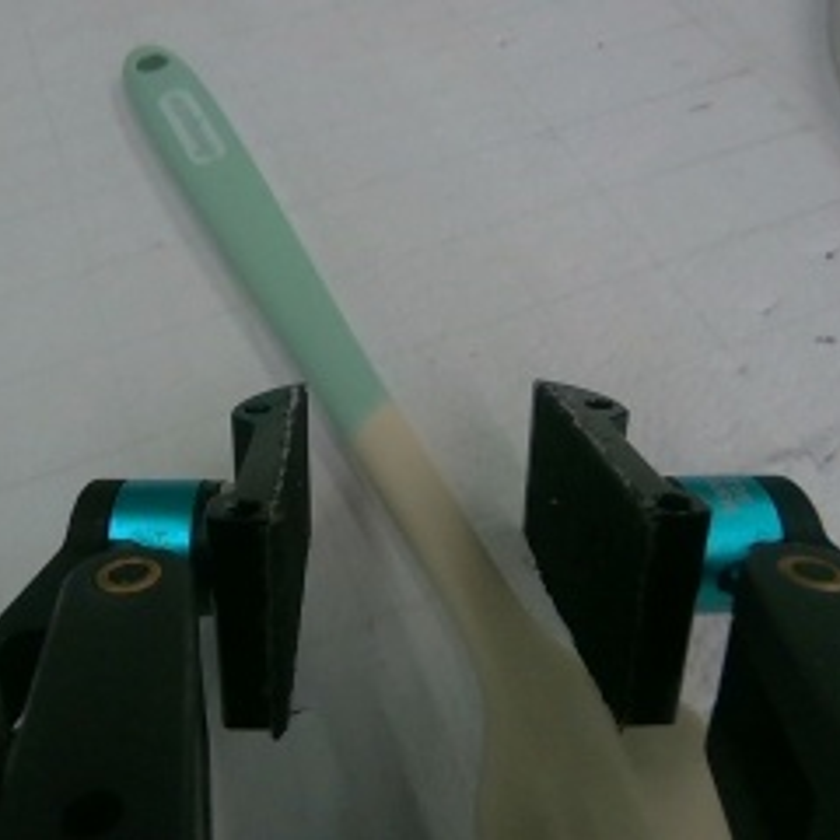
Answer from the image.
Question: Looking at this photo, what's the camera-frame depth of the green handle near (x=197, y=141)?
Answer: Roughly 15.2 centimetres.

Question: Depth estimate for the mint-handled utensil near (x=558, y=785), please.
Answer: Roughly 9.0 centimetres.

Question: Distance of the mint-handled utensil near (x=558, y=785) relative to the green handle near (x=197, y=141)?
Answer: Roughly 12.9 centimetres.

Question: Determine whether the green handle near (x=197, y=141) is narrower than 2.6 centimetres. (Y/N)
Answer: Y.

